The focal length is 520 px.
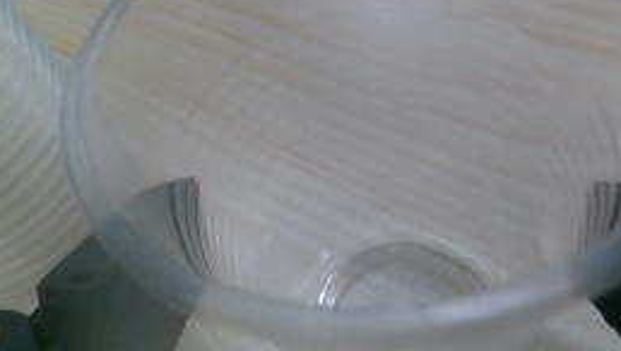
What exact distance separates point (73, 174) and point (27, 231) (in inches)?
0.80

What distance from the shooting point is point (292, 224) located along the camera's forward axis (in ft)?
0.487

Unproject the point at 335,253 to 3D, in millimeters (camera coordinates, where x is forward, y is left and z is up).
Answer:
(140, -7, -21)

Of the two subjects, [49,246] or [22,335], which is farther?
[49,246]

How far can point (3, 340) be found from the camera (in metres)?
0.063

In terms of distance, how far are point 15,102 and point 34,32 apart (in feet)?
0.078

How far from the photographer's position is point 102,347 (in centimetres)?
7.0

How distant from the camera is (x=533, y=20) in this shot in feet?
0.616

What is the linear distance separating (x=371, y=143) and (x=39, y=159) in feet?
0.306

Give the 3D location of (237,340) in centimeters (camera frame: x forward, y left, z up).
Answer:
(13.5, 1.9, -4.2)

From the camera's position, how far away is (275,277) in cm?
13.3

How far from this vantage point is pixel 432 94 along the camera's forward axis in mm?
174

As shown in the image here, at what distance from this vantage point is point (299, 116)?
179mm

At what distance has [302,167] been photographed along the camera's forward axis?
165 millimetres

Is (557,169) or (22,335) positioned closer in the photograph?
(22,335)

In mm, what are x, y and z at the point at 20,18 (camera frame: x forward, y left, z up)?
(135, 72, 39)

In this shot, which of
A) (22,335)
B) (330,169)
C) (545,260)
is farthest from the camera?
(330,169)

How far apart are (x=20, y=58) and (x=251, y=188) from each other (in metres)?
0.069

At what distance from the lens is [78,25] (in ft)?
0.779

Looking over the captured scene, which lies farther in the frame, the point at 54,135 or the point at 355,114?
the point at 355,114

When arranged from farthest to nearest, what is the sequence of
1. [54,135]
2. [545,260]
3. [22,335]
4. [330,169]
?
[330,169] → [54,135] → [545,260] → [22,335]

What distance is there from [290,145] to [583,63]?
0.103m

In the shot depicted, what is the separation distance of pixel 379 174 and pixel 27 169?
0.095 metres
